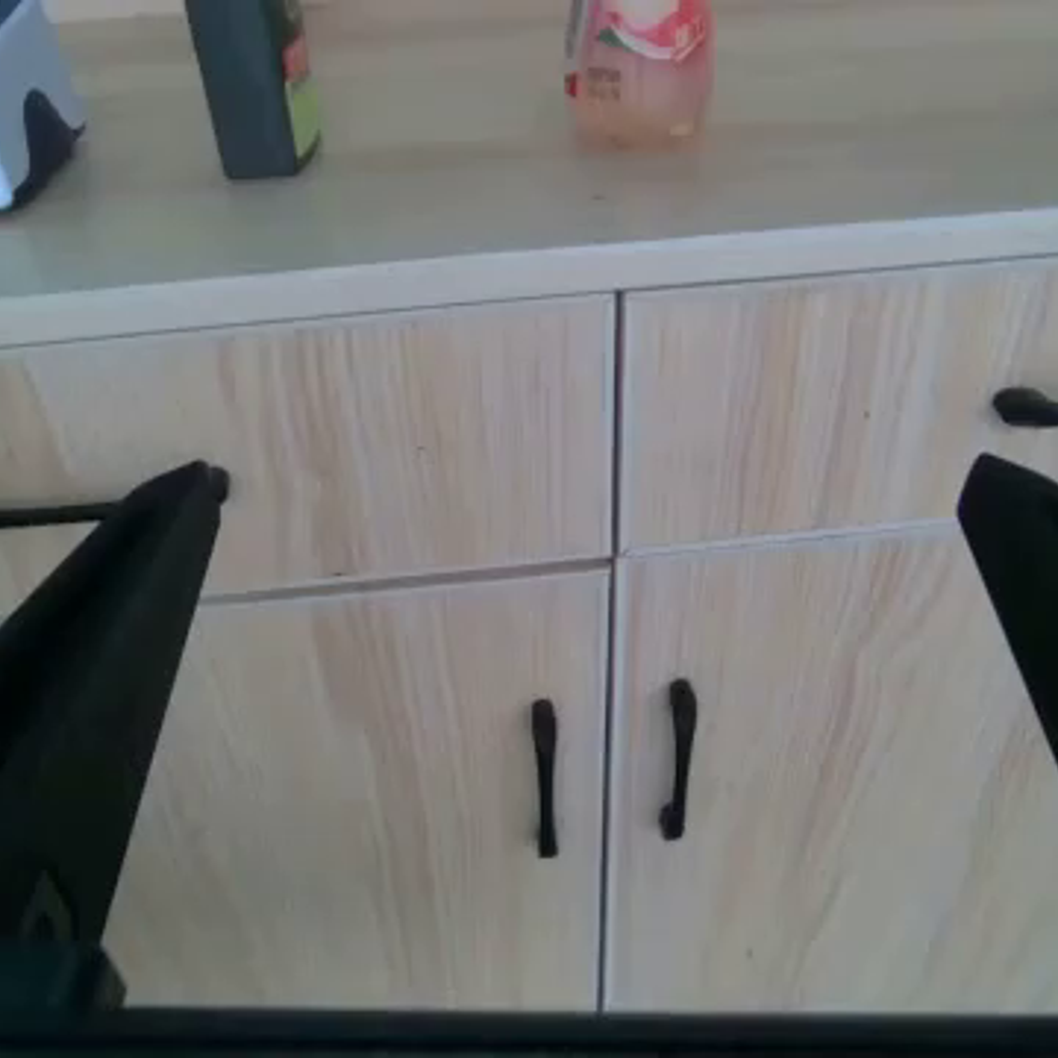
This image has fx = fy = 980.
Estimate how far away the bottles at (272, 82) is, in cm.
42.3
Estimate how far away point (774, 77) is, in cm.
47.8
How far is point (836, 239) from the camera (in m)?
0.35
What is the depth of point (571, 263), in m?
0.35
